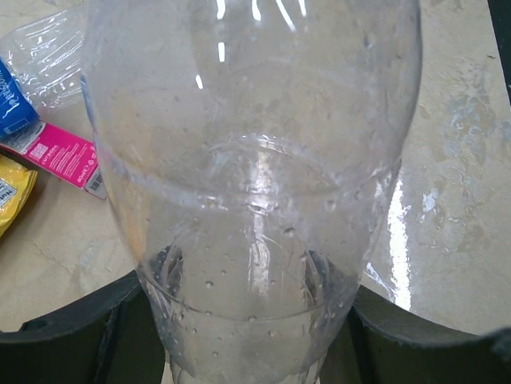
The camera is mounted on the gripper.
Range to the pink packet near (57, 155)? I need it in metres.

It's roughly 0.282 m from the lens.

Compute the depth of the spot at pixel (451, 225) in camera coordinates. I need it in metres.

I'd estimate 0.250 m.

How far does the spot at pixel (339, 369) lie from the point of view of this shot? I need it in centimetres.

Somewhere near 8.9 cm.

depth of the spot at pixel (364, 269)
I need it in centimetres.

I'd estimate 24.9 cm.

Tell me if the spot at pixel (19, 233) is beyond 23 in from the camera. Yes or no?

No.

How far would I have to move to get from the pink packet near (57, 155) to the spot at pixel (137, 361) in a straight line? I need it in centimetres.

My estimate is 23.9 cm.

